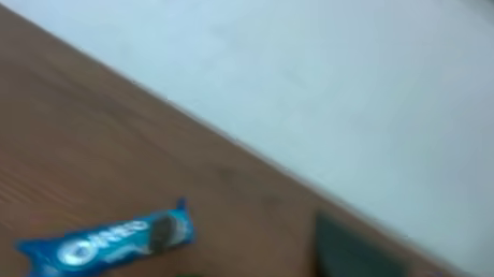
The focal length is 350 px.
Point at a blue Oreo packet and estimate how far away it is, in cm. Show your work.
Position in the image: (70, 258)
Endpoints: (32, 267), (192, 226)
Size in the image = sqrt((192 - 32)^2 + (267 - 226)^2) = 165 px
Actual size: about 16.4 cm
Distance = focal length * actual size / size in the image = 350 * 16.4 / 165 = 34.8 cm
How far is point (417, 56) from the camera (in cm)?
52.4
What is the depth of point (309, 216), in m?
0.583
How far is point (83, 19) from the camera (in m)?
0.602
